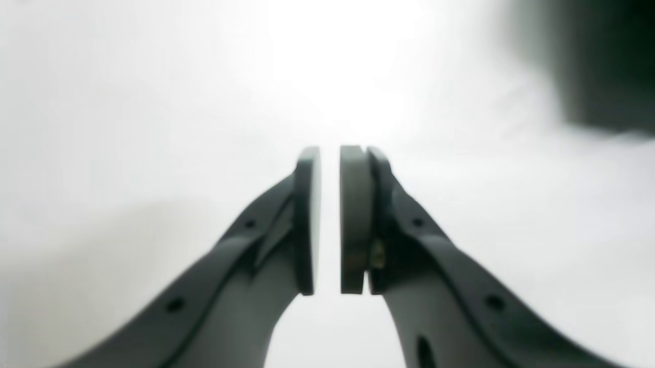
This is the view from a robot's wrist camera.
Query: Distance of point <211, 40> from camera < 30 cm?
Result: Yes
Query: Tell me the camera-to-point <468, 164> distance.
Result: Maybe 18.8 cm.
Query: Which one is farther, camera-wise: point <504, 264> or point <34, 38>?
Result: Point <34, 38> is the more distant one.
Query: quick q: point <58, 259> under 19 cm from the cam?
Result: No
